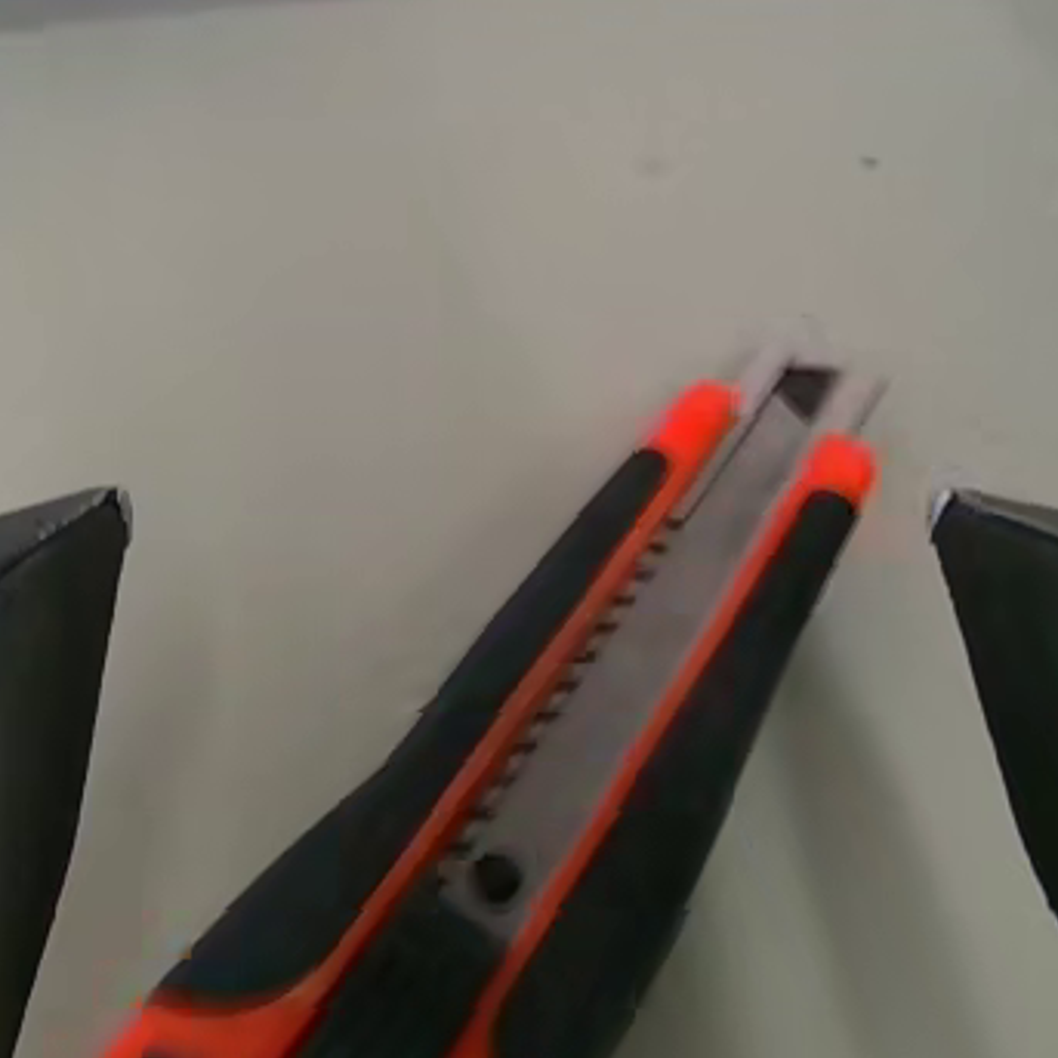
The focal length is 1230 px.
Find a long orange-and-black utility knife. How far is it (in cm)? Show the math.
Pixel: (427, 976)
Edge pixels: (402, 746), (654, 969)
Size in pixels = √((654 − 402)² + (969 − 746)²) = 337 px
True size ≈ 3.3 cm
Distance = focal length × true size ÷ size in pixels = 1230 × 3.3 ÷ 337 = 12.0 cm
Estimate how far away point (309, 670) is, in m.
0.142
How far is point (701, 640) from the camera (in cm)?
13.6
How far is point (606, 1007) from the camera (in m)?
0.112
